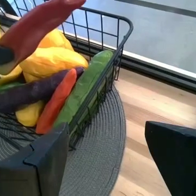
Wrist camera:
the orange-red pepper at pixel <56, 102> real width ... 2.1 centimetres
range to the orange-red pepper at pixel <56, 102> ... 26.4 centimetres
